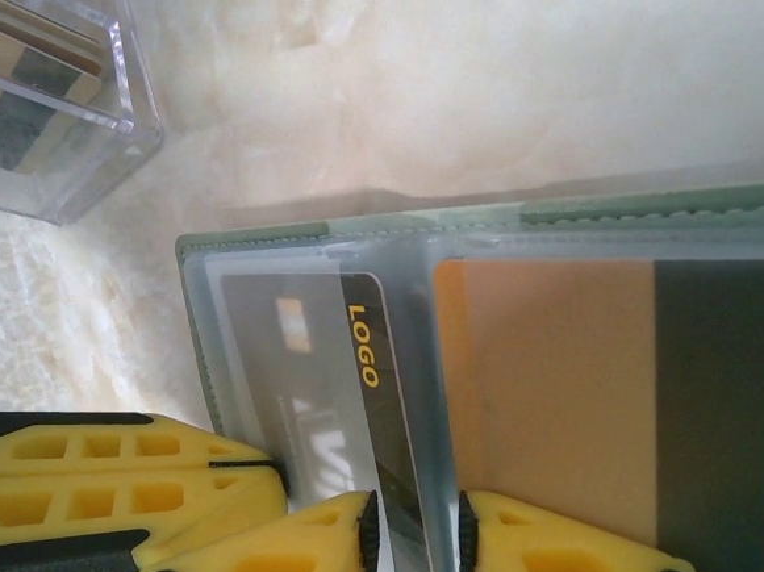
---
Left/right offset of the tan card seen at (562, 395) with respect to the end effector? 20 millimetres right.
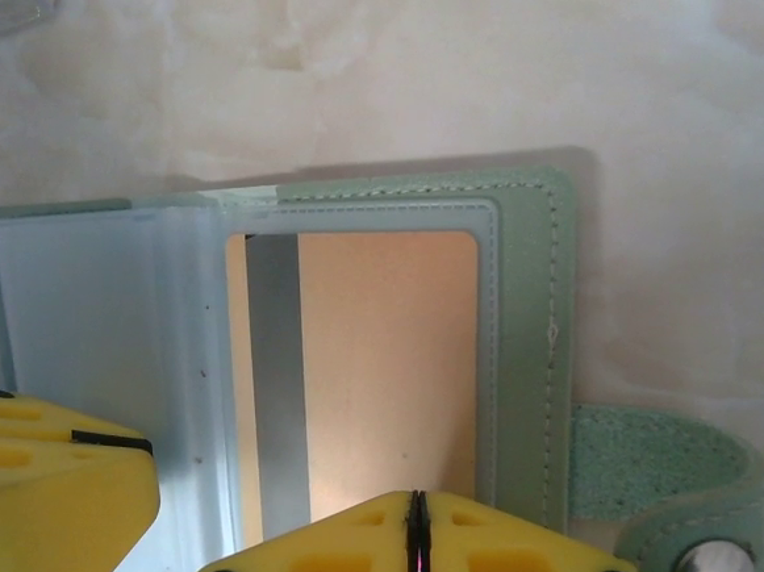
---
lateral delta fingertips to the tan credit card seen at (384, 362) 7 millimetres left.
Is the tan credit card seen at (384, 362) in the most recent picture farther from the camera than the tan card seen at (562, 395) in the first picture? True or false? True.
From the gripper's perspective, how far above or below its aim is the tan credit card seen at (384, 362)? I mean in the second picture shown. 21 millimetres up.
